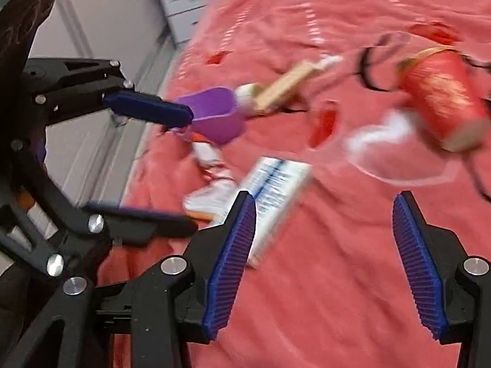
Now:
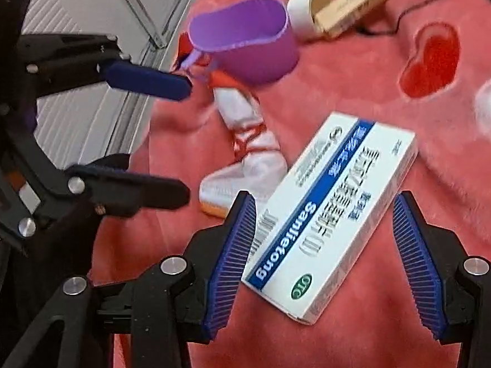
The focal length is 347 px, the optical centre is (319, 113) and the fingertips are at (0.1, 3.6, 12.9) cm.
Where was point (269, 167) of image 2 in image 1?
[227, 187]
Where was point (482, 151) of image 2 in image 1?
[350, 171]
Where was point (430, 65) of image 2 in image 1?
[324, 127]
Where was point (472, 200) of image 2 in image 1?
[344, 198]
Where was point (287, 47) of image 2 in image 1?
[236, 120]
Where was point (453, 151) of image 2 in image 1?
[333, 173]
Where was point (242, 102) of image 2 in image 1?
[211, 150]
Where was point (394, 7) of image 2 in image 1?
[304, 93]
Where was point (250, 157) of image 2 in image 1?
[216, 182]
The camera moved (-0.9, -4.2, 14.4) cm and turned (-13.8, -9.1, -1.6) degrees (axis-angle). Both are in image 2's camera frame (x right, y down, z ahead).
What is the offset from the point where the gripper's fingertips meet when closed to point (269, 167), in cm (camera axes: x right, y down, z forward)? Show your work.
Same point in image 1: (227, 187)
Lens distortion: small
Without the rotation = (227, 187) rotated by (13.8, 9.1, 1.6) degrees = (285, 100)
Disparity in y = 100 − 167 = -67 px
Pixels from centre = 100 − 113 = -13 px
Depth = (focal length × move down − pixels from centre × move ahead) / disparity = (347 × (-4.2) − (-13) × 14.4) / (-67) = (-1457.4 − (-187.2)) / (-67) = -1270.2 / (-67) = 19.0 cm
Right of the camera = (x − centre x) × depth / focal length = (269 − 319) × 19.0 / 347 = -2.7 cm
Down from the camera = (y − centre y) × depth / focal length = (167 − 113) × 19.0 / 347 = 3.0 cm
Offset = (right, down, depth) − fingertips = (-2.7, 3.0, 19.0) − (0.1, 3.6, 12.9) = (-2.8, -0.6, 6.1) cm
Between the fingers? no
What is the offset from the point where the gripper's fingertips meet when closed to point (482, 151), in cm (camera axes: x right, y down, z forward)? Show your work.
Same point in image 1: (350, 171)
Lens distortion: too large to triangulate
Depth ≈ 16.7 cm
Right of the camera ≈ 8.6 cm
Down from the camera ≈ 2.0 cm
Offset = (right, down, depth) − fingertips = (8.6, 2.0, 16.7) − (0.1, 3.6, 12.9) = (8.5, -1.6, 3.8) cm
Between the fingers? no
